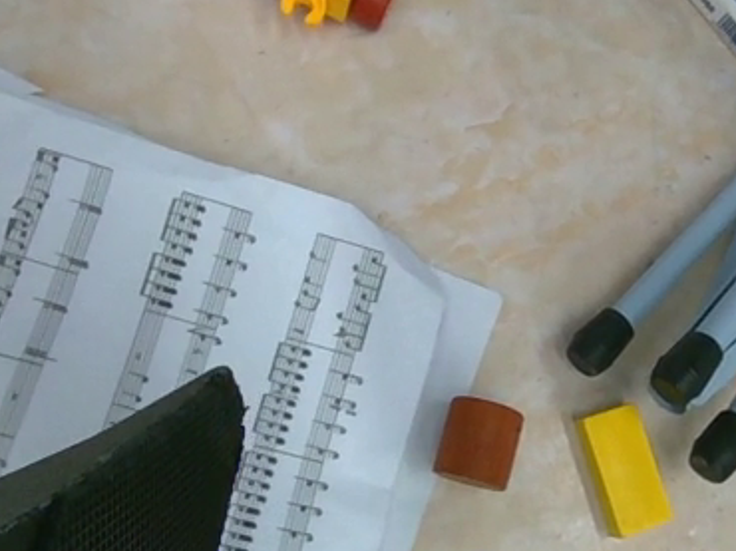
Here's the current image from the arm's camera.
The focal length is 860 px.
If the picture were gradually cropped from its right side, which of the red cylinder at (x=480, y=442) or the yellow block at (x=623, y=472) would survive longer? the red cylinder
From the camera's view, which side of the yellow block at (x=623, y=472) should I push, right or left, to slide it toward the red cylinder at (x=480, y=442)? right
